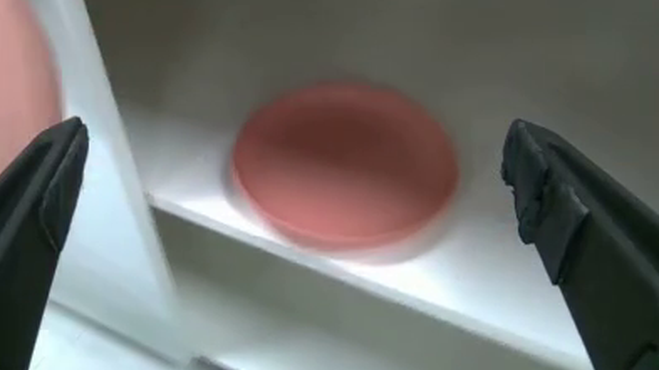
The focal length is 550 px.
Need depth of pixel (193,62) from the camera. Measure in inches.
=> 19.3
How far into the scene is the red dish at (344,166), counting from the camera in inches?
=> 15.6
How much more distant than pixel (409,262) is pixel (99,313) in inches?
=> 9.0
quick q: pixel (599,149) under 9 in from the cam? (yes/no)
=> No
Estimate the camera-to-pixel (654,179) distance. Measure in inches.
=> 16.3
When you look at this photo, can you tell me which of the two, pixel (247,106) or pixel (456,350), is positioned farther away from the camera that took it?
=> pixel (456,350)
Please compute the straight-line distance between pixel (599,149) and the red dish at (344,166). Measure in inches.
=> 7.5
